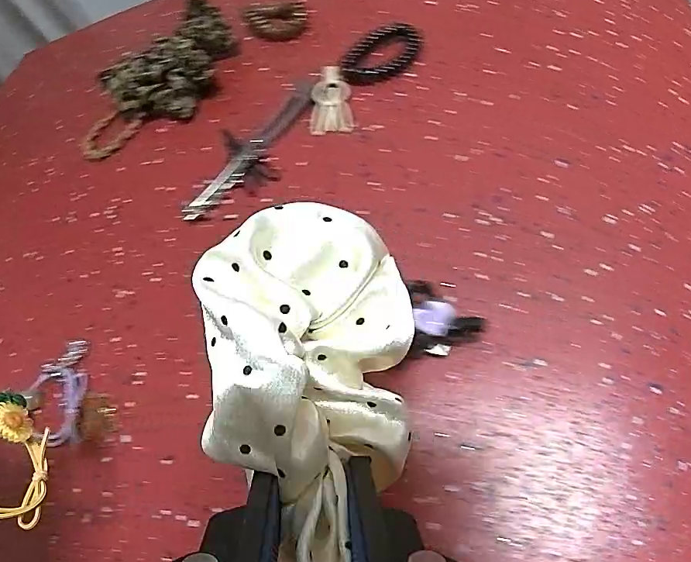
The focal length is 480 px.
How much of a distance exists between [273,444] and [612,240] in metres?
0.196

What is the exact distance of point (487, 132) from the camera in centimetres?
25.4

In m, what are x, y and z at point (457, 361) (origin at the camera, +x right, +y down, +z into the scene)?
(0.049, 0.034, 0.204)

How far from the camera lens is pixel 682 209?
0.212 metres

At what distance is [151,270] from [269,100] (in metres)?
0.137

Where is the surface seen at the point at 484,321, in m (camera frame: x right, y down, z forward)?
(0.062, 0.017, 0.208)

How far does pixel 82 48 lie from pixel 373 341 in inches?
20.29

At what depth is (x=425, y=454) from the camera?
0.622 ft

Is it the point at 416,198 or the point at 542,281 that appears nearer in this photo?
the point at 542,281

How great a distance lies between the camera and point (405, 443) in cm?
12.9

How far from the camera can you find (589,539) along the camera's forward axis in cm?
15.9

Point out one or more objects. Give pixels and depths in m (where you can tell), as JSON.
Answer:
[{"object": "yellow flower hair tie", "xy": [12, 424]}, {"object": "cream polka-dot scrunchie", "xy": [302, 322], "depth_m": 0.120}]

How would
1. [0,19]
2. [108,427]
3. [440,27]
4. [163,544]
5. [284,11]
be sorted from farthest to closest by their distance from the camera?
[0,19]
[284,11]
[440,27]
[108,427]
[163,544]

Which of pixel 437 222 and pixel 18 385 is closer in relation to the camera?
pixel 437 222

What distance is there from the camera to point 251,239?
121 mm

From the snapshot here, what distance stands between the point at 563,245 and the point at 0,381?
0.357m

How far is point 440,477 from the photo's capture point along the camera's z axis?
18.4 centimetres

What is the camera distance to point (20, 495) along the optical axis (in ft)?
0.728
